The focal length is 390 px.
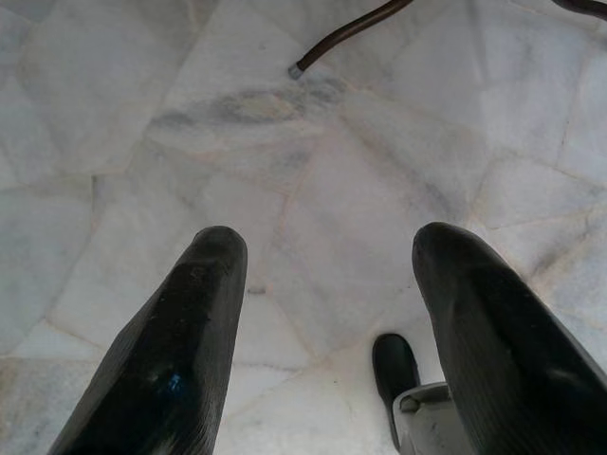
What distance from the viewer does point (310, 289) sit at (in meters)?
0.671

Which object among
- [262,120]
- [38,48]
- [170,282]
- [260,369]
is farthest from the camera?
[38,48]

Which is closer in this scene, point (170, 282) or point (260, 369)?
point (170, 282)

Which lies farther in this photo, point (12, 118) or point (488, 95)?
point (12, 118)

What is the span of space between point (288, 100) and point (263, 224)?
247 millimetres

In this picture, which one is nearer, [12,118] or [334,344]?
[334,344]

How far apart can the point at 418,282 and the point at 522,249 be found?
0.657 m

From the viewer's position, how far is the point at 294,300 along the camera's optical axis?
0.669m

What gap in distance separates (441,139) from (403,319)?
0.335 metres

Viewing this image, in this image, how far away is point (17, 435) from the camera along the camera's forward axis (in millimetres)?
662

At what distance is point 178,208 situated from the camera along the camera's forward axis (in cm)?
71.7

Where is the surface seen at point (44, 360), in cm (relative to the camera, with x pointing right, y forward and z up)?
(-46.7, 68.1, -23.7)

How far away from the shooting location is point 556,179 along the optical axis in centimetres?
68.6

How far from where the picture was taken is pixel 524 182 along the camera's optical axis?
68.8 centimetres

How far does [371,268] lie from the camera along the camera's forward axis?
0.672 m

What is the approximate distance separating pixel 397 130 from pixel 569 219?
1.110 ft

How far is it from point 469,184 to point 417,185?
0.301ft

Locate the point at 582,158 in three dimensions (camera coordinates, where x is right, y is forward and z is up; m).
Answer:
(0.499, 0.692, 0.125)

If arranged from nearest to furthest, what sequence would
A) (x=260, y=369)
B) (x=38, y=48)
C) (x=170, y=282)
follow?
(x=170, y=282) → (x=260, y=369) → (x=38, y=48)

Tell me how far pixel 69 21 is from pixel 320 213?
72.3 cm

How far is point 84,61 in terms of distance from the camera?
83.6 centimetres

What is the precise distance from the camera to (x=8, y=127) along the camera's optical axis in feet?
2.686

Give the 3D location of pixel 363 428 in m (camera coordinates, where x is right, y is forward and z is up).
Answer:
(0.093, 0.624, -0.328)
